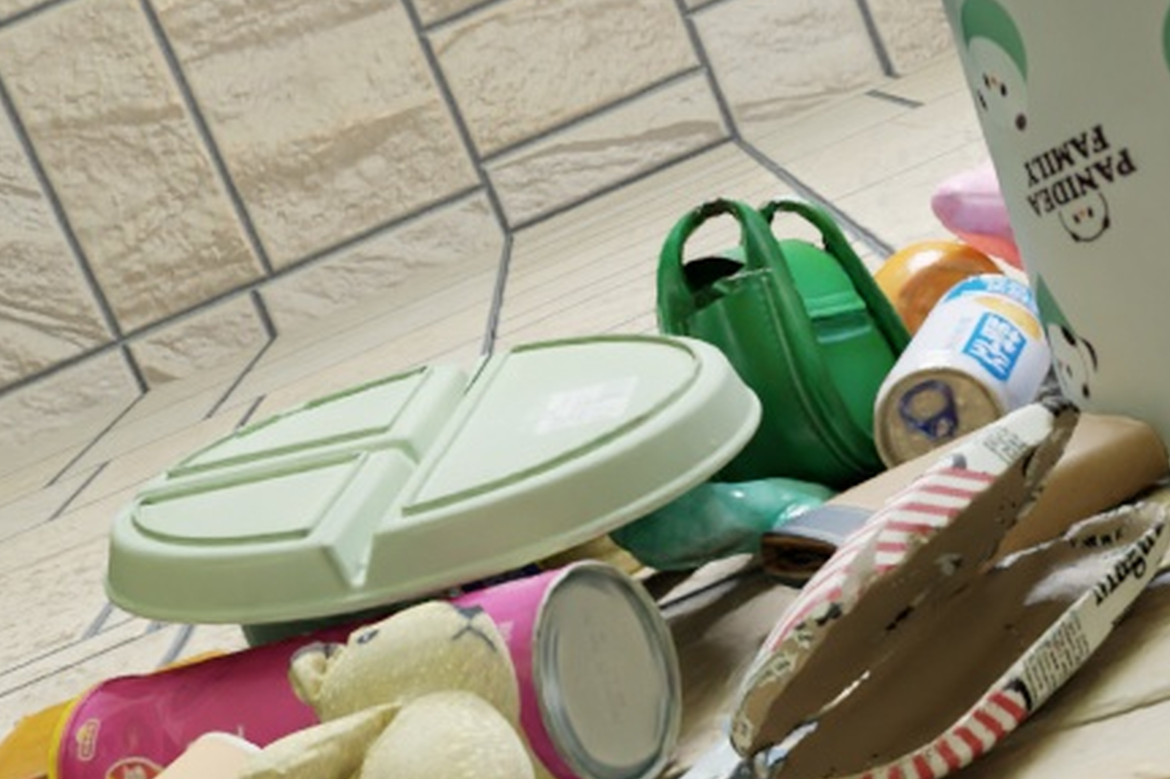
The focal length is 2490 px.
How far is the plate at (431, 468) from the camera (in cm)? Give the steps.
Opposite edges: (108, 592), (754, 393)
Real size ~ 23.0 cm
Size in pixels = sqrt((754 - 108)**2 + (592 - 393)**2) = 676 px
Distance = focal length * real size / size in pixels = 2490 * 23.0 / 676 = 84.7 cm
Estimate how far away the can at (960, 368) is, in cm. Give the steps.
Opposite edges: (872, 429), (1048, 347)
Real size ~ 7.4 cm
Size in pixels = sqrt((1048 - 872)**2 + (429 - 347)**2) = 194 px
Distance = focal length * real size / size in pixels = 2490 * 7.4 / 194 = 95.0 cm
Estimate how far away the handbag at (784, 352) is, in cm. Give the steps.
Opposite edges: (786, 199), (786, 479)
Real size ~ 10.9 cm
Size in pixels = 479 - 199 = 280 px
Distance = focal length * real size / size in pixels = 2490 * 10.9 / 280 = 96.9 cm
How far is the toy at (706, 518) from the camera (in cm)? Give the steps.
Opposite edges: (618, 545), (829, 494)
Real size ~ 7.8 cm
Size in pixels = sqrt((829 - 618)**2 + (545 - 494)**2) = 217 px
Distance = focal length * real size / size in pixels = 2490 * 7.8 / 217 = 89.5 cm
